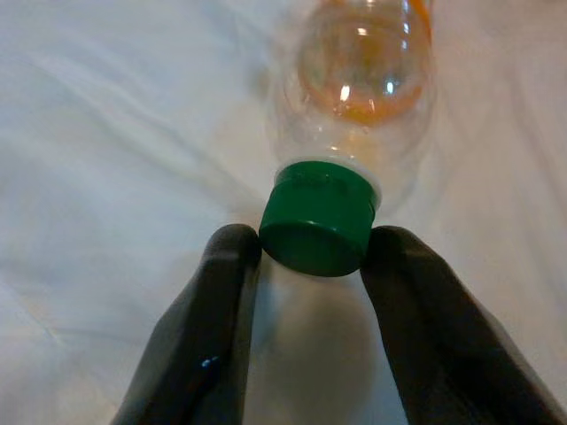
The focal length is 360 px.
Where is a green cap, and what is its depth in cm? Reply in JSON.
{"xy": [314, 225], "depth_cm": 8.8}
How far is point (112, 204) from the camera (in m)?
0.12
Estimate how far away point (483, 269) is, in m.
0.12
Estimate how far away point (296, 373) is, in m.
0.10
